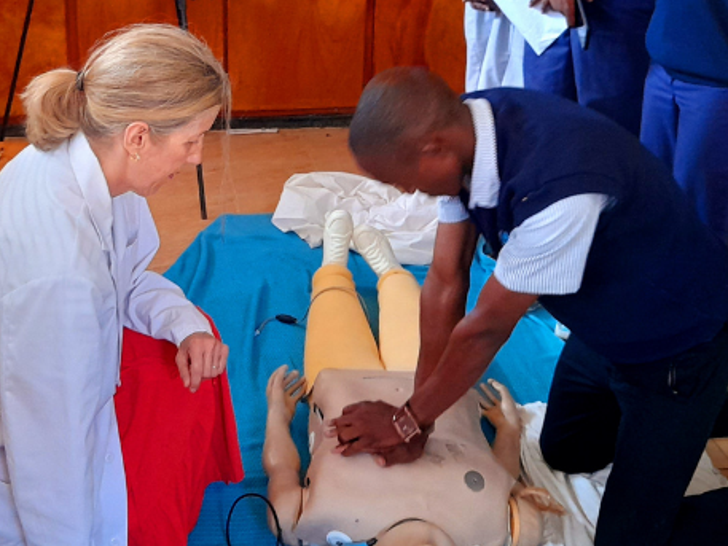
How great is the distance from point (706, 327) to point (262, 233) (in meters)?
1.80

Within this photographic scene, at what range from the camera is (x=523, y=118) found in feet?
5.12

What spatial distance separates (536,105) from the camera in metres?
1.58

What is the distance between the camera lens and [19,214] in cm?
157

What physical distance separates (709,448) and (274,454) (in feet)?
3.20

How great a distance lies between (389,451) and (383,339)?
1.98 ft

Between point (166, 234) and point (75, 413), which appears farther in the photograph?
point (166, 234)

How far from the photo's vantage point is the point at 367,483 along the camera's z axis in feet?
6.17

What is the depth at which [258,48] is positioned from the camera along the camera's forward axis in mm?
4345

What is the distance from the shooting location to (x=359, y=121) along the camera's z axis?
5.02 ft

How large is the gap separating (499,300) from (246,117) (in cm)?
307

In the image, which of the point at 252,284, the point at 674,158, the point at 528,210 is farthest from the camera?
the point at 252,284

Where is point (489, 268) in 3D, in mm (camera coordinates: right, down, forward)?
(353, -13, 3122)

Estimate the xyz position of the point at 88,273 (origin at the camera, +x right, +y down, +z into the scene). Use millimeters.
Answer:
(-385, 0, 1542)

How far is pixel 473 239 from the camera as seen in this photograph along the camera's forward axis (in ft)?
6.09

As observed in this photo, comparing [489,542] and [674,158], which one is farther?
[674,158]

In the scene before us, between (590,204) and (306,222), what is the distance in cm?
190

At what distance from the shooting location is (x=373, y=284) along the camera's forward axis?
305 centimetres

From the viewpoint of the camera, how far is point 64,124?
161 cm

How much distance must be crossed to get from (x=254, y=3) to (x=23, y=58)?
0.90 meters

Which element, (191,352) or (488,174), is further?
(191,352)

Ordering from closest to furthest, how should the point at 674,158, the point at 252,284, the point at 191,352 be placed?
the point at 191,352
the point at 674,158
the point at 252,284

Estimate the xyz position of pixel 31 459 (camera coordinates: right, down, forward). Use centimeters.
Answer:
(-48, 27, 158)
